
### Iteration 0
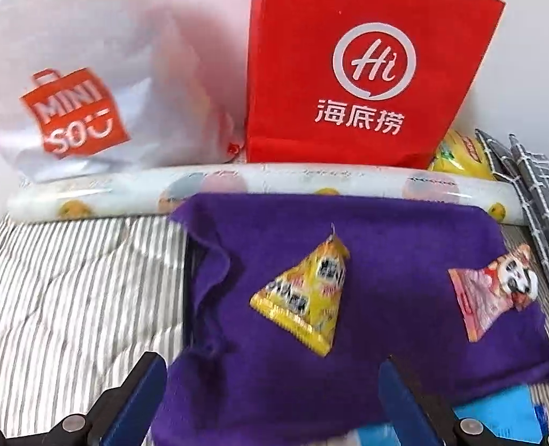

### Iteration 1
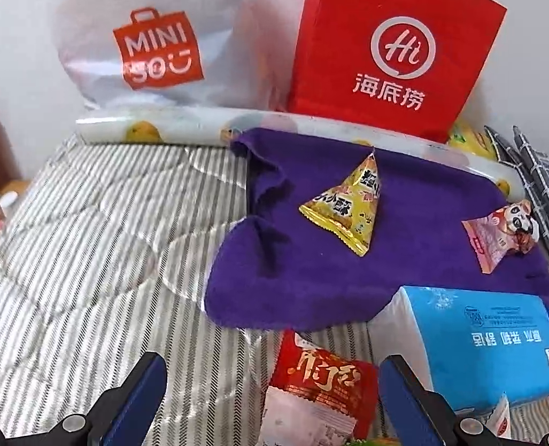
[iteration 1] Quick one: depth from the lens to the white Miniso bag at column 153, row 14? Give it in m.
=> 0.270 metres
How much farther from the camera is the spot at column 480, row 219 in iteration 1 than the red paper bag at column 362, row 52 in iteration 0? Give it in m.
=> 0.050 metres
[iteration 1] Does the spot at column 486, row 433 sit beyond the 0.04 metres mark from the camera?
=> Yes
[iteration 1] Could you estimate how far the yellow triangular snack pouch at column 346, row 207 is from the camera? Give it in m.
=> 0.279 metres
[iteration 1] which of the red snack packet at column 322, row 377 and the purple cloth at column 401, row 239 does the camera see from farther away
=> The purple cloth
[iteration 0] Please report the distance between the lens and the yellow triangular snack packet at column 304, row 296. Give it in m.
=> 0.230 metres
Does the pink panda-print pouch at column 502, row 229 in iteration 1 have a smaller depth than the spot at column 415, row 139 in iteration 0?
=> Yes
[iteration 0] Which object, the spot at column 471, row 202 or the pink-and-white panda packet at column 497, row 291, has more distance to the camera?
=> The spot at column 471, row 202
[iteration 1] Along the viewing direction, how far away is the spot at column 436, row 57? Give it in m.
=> 0.341 metres
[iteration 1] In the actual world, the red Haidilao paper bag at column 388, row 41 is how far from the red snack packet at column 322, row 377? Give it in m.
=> 0.369 metres
